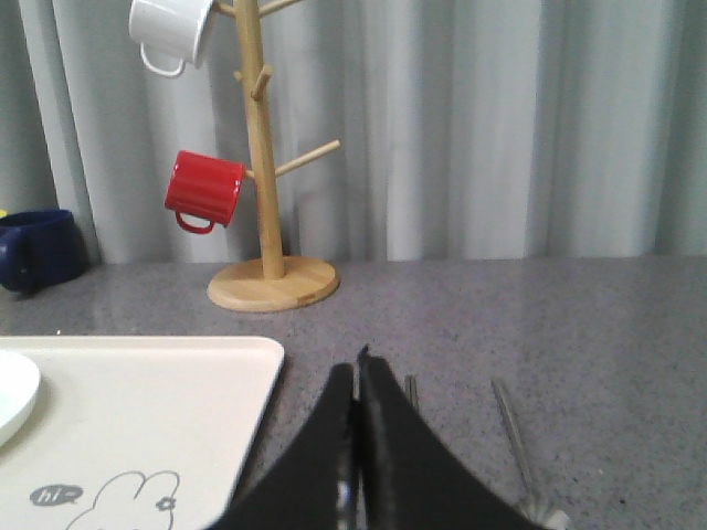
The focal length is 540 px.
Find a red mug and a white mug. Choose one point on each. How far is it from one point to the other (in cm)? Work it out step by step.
Red mug: pixel (202, 191), depth ≈ 54.7 cm
White mug: pixel (171, 34), depth ≈ 50.5 cm
Gap in the image plane ≈ 14.1 cm
Depth gap = 54.7 - 50.5 = 4.2 cm
Total distance = √(gap in the image plane² + depth gap²) = √(14.1² + 4.2²) = 14.7 cm
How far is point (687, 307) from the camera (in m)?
0.550
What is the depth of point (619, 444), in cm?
36.3
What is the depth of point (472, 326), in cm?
52.7
